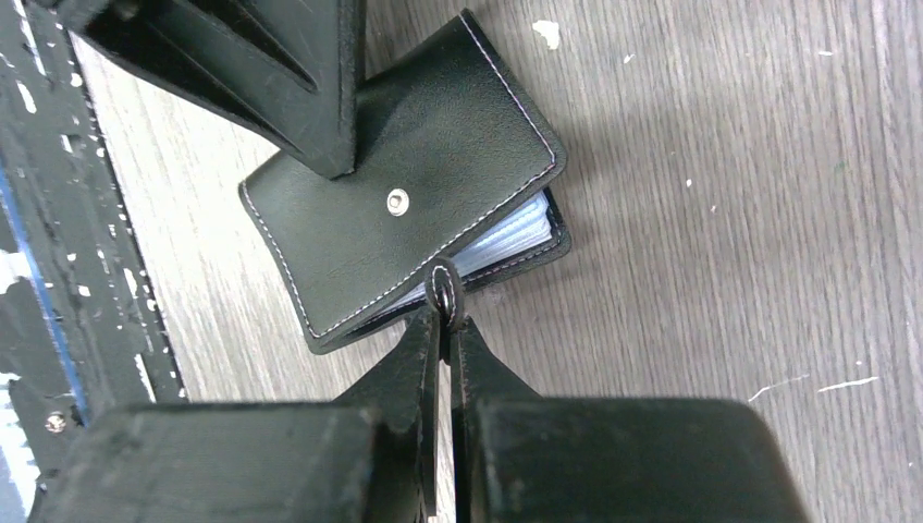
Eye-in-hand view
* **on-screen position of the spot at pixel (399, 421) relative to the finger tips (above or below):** Below.
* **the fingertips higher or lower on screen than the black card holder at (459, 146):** Lower.
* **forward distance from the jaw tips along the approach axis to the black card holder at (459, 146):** 0.036 m.
